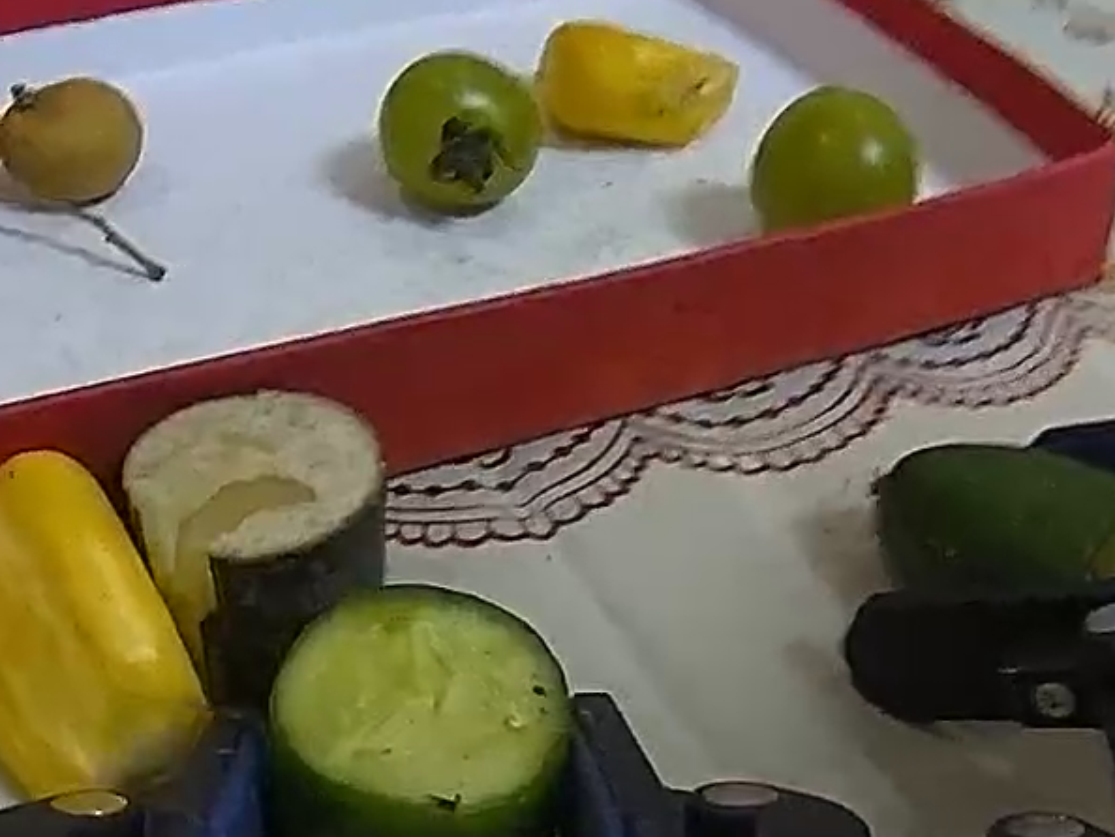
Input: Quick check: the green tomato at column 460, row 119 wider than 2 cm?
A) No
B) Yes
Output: B) Yes
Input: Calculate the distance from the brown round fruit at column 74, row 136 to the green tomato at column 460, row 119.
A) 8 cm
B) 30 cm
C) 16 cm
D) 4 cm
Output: A) 8 cm
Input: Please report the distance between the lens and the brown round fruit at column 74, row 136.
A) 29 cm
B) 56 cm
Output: A) 29 cm
